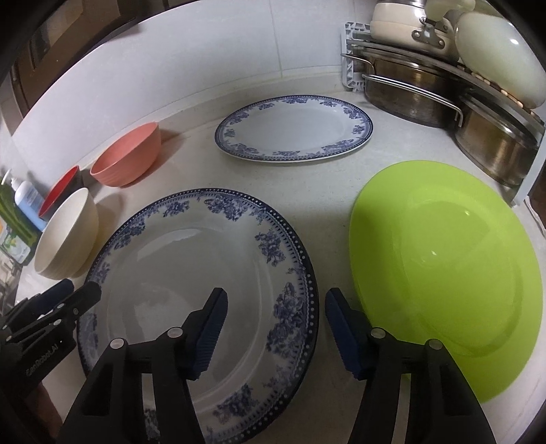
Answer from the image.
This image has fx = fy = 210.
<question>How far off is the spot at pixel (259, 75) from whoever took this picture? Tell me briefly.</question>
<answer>It's 12.0 in away.</answer>
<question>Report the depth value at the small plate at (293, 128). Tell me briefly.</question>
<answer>Its depth is about 10.4 in.</answer>
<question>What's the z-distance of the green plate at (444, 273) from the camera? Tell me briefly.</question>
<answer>I'd say 4.6 in.</answer>
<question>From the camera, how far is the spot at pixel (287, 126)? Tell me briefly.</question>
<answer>Close to 10.6 in.</answer>
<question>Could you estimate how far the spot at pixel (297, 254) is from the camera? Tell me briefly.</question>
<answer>I'd say 5.3 in.</answer>
